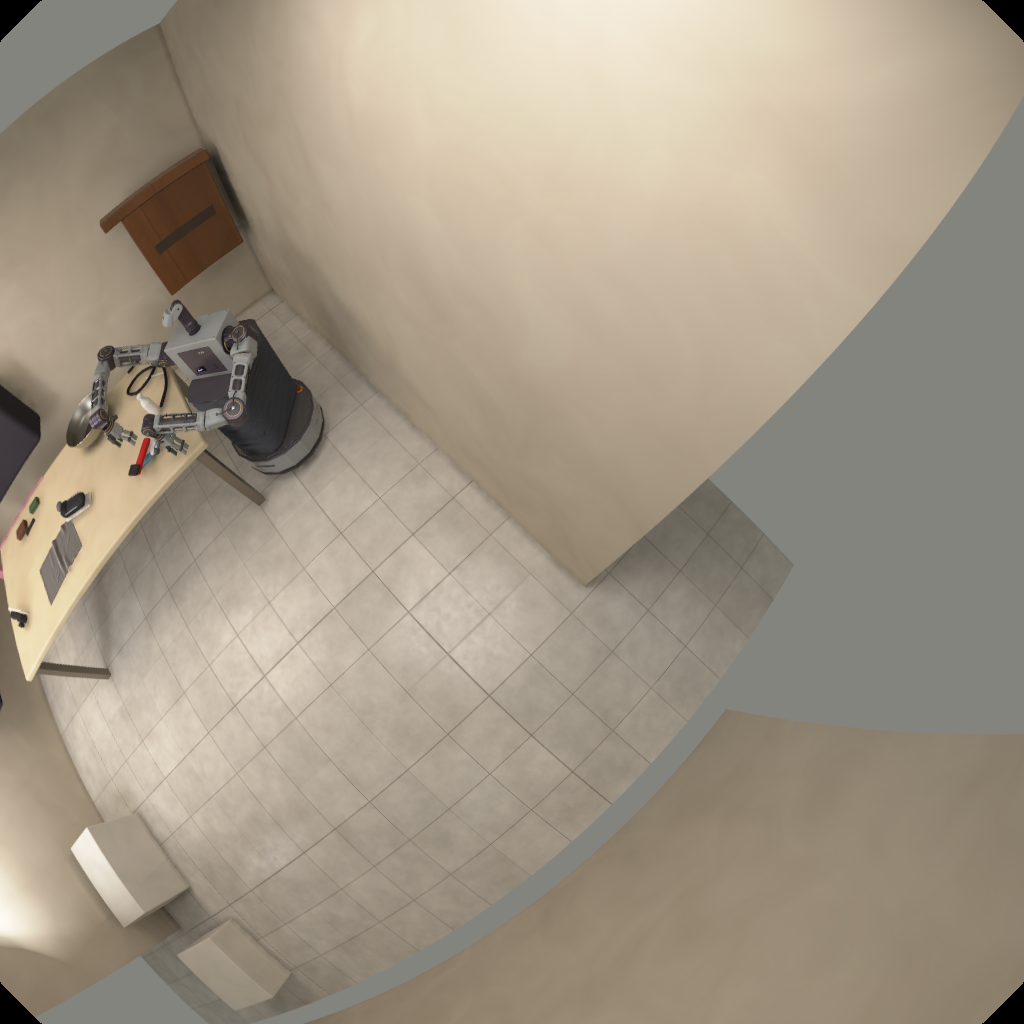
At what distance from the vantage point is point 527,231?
68.4 centimetres

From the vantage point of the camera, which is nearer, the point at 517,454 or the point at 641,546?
the point at 517,454

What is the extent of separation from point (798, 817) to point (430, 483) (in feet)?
7.686

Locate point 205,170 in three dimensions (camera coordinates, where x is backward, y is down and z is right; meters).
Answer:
(-1.440, -2.079, -1.866)

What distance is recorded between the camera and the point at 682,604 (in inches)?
84.63

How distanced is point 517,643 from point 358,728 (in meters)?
0.964

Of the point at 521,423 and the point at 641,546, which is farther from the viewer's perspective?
the point at 641,546

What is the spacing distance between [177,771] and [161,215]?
11.292ft

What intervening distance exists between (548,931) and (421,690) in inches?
55.93

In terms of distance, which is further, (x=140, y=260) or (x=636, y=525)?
(x=140, y=260)

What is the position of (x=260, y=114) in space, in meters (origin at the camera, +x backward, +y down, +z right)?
(-0.873, -1.534, -0.970)

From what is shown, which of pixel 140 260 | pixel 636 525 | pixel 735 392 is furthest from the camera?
pixel 140 260

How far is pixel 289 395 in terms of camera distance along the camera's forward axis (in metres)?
2.156

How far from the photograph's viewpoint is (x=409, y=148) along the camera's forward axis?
0.677m

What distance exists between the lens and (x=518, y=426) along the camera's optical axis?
138.2 cm

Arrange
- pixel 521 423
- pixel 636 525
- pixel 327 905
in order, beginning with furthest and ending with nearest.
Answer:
pixel 327 905, pixel 521 423, pixel 636 525

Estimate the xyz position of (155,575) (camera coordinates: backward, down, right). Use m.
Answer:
(-2.081, 0.427, -2.399)

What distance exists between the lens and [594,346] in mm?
812

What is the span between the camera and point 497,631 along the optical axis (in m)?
2.085

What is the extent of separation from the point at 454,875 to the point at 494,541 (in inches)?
74.34

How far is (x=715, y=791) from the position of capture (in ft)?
4.648

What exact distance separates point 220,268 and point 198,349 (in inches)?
70.16

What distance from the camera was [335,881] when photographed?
1.551m
